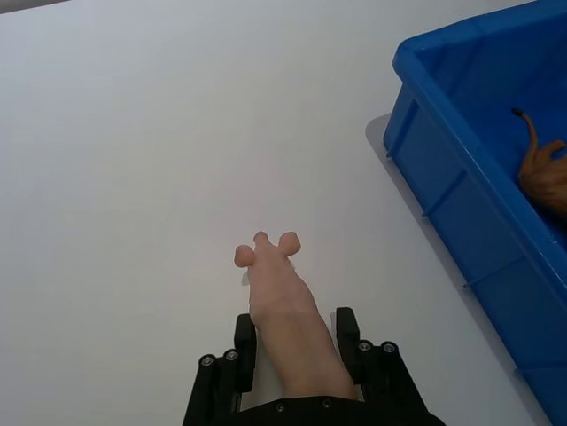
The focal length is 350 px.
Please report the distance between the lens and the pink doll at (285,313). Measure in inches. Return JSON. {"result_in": 6.1}
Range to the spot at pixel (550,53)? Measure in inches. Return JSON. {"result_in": 8.6}
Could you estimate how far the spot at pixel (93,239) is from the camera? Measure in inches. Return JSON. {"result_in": 7.9}
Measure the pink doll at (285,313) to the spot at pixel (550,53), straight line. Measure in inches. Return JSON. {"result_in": 9.1}
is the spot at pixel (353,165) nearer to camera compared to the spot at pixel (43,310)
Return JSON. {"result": false}
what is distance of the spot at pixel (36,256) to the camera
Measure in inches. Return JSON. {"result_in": 7.6}
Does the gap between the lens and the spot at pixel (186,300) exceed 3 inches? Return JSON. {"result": true}
